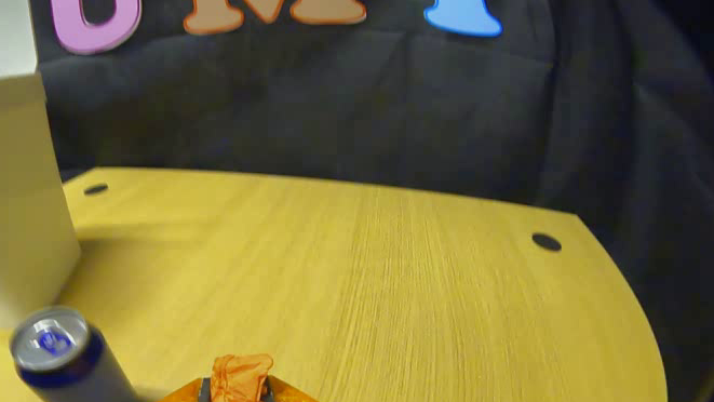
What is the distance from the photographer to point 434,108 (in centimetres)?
70.4

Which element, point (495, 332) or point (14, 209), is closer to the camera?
point (14, 209)

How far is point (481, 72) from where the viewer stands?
0.666m

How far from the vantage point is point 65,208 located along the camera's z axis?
1.059 feet

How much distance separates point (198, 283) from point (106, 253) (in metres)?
0.156

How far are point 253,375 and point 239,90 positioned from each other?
0.686m

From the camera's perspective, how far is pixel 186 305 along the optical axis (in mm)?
300

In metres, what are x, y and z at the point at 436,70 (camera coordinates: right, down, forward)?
(0.182, -0.295, 0.672)

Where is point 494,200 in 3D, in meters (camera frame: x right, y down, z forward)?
(0.320, -0.016, 0.782)

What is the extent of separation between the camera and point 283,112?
709mm

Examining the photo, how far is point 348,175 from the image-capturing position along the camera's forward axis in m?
0.773

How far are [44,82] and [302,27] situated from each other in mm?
649

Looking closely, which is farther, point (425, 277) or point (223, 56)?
point (223, 56)

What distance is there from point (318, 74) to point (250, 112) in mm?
171

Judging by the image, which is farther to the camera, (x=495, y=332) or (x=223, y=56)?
(x=223, y=56)

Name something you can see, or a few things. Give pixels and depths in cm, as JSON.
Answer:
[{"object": "table", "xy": [385, 297], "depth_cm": 35.9}, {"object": "can", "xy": [73, 371], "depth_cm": 10.8}, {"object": "paper ball", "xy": [239, 397], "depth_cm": 11.2}]

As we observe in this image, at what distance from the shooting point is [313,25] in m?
0.630

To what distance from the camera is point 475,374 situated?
0.890 ft
